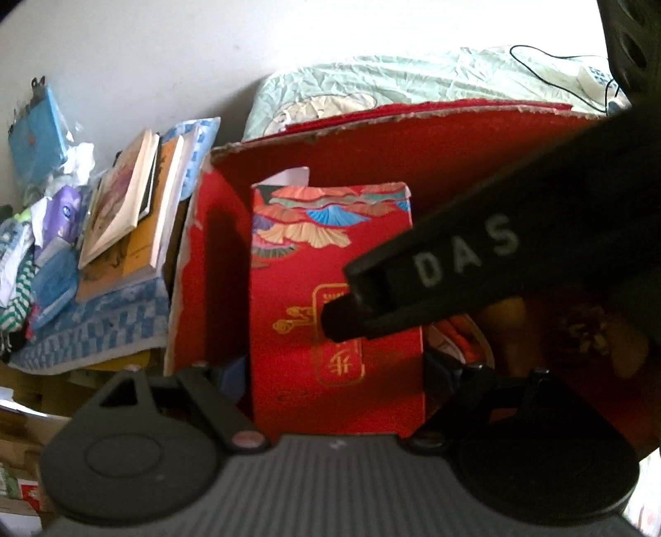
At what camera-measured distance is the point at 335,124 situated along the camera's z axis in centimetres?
15.3

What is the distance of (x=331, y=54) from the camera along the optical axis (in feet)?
1.416

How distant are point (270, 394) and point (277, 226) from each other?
72 mm

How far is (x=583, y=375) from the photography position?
0.515ft

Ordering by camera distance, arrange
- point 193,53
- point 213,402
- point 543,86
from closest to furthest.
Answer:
point 213,402, point 543,86, point 193,53

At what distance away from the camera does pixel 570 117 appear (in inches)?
5.34

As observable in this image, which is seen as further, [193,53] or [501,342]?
[193,53]

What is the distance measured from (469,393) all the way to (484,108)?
14.8 centimetres

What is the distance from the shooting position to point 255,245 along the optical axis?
13.0cm

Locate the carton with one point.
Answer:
(331,289)

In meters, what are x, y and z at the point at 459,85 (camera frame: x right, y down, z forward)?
(0.168, -0.268, 0.353)

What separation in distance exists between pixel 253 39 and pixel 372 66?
207 millimetres

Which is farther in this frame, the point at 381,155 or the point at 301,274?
the point at 381,155

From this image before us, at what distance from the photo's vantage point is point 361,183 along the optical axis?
195mm

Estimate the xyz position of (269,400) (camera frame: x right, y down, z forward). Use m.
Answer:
(-0.030, 0.052, 0.118)

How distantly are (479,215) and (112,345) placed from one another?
15.60 inches

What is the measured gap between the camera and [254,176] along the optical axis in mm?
180

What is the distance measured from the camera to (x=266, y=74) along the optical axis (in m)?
0.457
